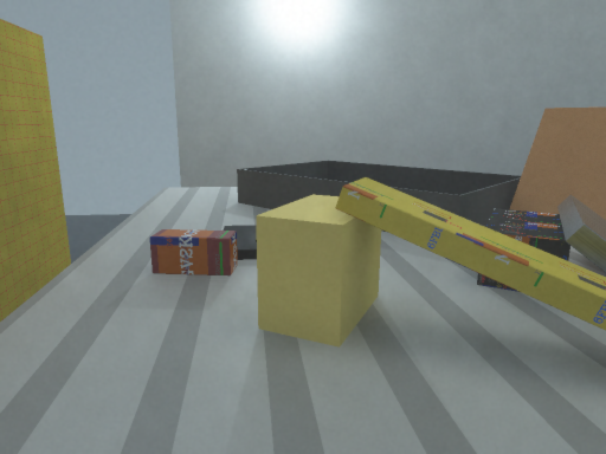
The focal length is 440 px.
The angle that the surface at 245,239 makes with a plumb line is 90 degrees.
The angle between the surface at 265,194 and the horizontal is 90 degrees.
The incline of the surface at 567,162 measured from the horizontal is 60 degrees.
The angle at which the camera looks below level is 14 degrees.
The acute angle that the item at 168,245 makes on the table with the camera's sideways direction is 4 degrees.
